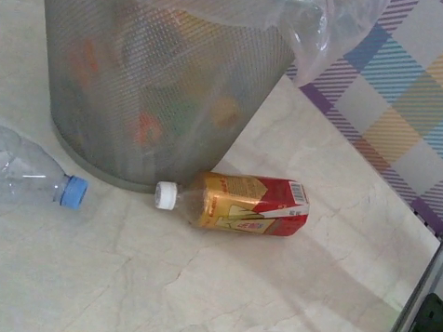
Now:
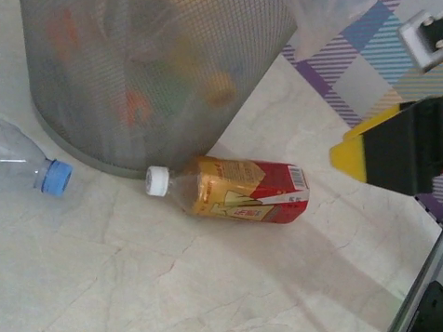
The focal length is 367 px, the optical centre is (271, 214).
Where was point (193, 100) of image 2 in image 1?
[200, 122]
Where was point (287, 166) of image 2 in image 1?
[288, 181]
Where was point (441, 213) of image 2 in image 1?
[440, 227]
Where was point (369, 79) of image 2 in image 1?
[369, 98]
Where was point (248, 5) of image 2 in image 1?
[251, 39]
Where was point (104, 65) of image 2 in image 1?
[121, 91]
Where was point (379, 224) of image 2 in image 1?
[378, 237]
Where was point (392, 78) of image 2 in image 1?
[390, 97]
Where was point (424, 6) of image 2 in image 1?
[420, 30]
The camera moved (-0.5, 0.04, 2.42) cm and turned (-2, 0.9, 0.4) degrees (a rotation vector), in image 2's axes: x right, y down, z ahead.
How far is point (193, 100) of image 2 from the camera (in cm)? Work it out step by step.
In image 1: (200, 122)
Lens distortion: small
Without the rotation = (200, 122) rotated by (2, -0.9, -0.4) degrees = (193, 108)
Shift in y = 108 - 100 = 8 px, too small to triangulate
Estimated depth ~ 32.3 cm
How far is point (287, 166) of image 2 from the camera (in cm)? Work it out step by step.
In image 1: (288, 181)
Lens distortion: small
Without the rotation = (288, 181) rotated by (2, -0.9, -0.4) degrees = (282, 168)
Shift in x = 282 - 287 = -5 px, too small to triangulate
Estimated depth ~ 43.9 cm
